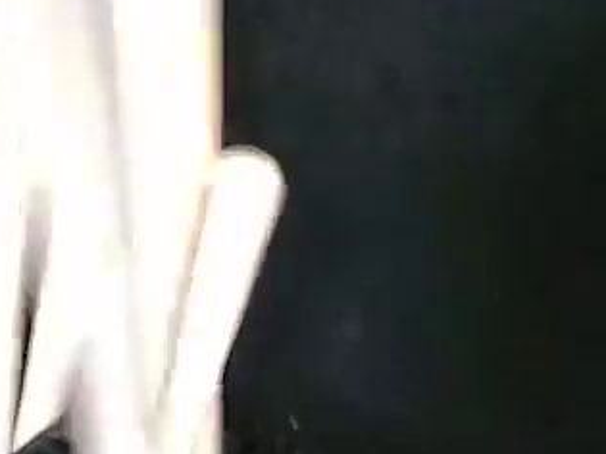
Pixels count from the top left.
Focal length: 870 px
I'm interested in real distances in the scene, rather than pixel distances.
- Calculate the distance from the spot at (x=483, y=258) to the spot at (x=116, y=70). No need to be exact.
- Around 5 centimetres, point to point.
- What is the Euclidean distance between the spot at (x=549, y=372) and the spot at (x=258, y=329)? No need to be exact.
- The distance is about 4 centimetres.
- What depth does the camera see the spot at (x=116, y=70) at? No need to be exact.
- 10 centimetres from the camera.
